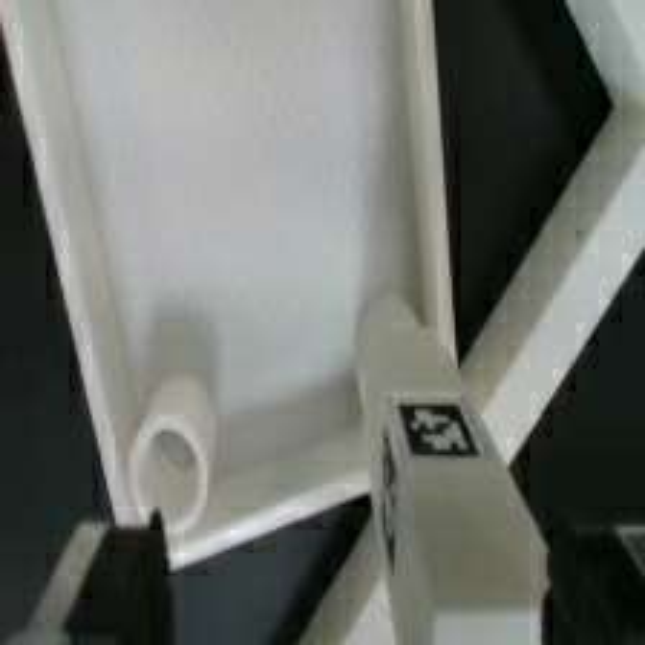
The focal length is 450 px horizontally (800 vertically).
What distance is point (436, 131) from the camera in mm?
177

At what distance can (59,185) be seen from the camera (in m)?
0.175

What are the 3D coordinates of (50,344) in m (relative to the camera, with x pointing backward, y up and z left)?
(-0.211, -0.007, 0.128)

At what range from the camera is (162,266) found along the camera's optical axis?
0.206 m

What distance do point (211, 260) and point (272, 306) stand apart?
1.17 inches

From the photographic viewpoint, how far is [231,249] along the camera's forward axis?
207 millimetres

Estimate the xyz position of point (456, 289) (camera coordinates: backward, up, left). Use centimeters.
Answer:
(-21.9, 0.8, -6.2)

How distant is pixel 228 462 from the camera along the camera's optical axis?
226mm

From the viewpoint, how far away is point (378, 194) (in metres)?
0.207

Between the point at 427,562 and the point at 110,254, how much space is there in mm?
162

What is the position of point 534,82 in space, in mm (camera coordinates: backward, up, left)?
(-204, 59, -92)

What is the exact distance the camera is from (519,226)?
8.46 inches

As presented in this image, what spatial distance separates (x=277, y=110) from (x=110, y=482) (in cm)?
11.5

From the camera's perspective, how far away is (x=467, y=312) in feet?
0.726

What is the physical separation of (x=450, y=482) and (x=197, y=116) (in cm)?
13.6

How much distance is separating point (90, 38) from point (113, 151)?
2.6 centimetres

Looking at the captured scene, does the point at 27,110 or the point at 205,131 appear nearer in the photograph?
the point at 27,110

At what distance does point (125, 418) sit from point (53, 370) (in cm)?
4.1

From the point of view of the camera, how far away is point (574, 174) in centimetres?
21.2
